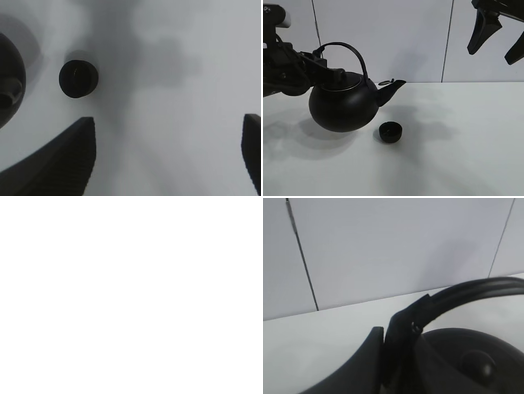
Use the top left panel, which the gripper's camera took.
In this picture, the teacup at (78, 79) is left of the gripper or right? left
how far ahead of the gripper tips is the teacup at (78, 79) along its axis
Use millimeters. 223
